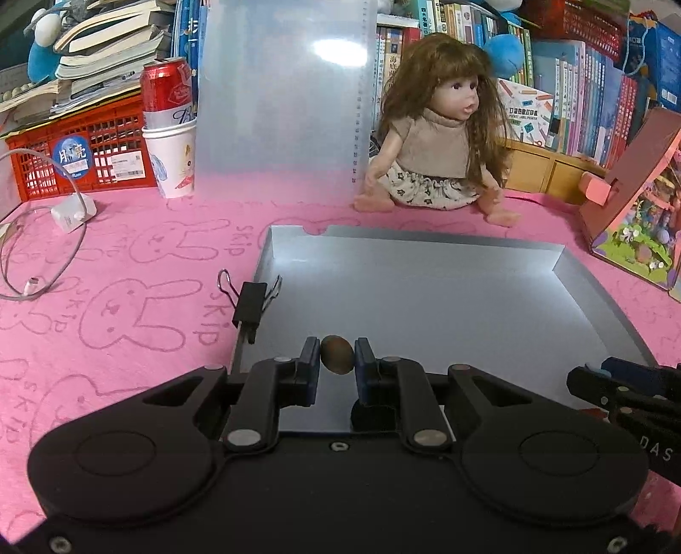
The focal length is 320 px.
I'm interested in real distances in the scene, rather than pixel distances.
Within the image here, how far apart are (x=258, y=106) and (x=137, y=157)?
208mm

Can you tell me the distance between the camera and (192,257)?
271 millimetres

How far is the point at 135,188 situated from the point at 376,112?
0.367 m

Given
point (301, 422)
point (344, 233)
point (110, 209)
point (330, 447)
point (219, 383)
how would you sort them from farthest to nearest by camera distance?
1. point (110, 209)
2. point (344, 233)
3. point (301, 422)
4. point (219, 383)
5. point (330, 447)

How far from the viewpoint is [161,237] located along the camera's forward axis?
296 millimetres

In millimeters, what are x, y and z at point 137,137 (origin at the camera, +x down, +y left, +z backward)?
(-194, 297, -368)

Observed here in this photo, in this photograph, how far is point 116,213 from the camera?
0.336 meters

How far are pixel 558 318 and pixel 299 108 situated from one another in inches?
14.40

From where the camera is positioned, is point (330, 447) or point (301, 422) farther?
point (301, 422)

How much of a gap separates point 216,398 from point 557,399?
21.3 cm

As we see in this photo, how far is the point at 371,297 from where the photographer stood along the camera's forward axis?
0.778 feet

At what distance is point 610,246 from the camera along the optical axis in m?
0.319

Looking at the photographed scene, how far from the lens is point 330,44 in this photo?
325 mm

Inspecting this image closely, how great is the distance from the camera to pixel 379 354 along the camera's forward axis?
19.6 cm

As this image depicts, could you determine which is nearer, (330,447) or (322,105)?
(330,447)

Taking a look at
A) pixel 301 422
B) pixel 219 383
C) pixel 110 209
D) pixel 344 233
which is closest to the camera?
pixel 219 383

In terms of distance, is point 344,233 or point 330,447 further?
point 344,233

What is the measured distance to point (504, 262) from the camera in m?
0.277

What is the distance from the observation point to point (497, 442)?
0.053 meters

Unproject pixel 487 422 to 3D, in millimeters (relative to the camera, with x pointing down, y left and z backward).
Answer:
(35, -34, -61)

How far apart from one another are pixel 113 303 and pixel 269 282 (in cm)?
13.7

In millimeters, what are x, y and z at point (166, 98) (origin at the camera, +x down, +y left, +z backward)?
(-199, 202, -292)

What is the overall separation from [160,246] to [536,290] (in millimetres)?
370
